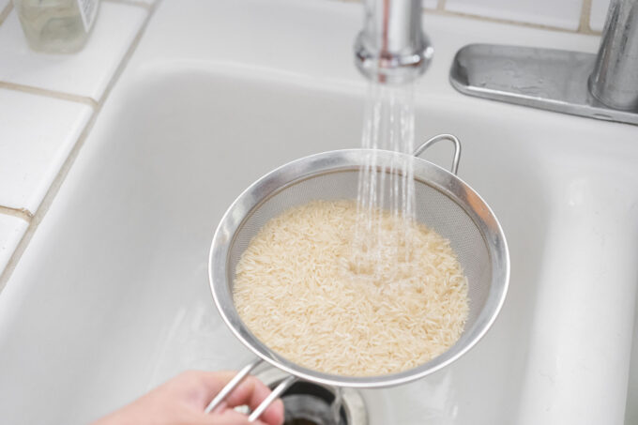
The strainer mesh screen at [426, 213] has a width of 159 mm.
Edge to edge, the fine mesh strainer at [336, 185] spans 201 mm.
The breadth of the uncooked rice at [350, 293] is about 157 mm.
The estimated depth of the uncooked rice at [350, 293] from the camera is 700 mm.
